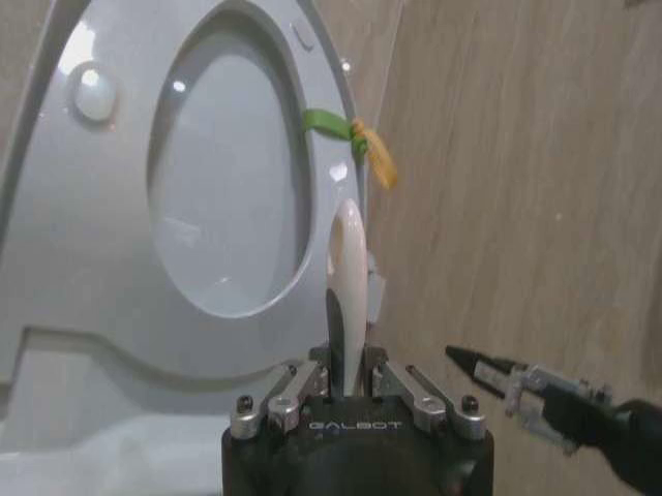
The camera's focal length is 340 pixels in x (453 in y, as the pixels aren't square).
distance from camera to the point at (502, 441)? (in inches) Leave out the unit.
23
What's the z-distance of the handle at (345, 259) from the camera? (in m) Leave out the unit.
0.19
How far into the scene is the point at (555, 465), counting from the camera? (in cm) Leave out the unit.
52
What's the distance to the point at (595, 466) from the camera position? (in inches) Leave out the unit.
19
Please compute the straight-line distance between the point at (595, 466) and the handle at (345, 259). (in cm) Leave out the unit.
53
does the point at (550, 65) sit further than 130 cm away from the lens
Nope
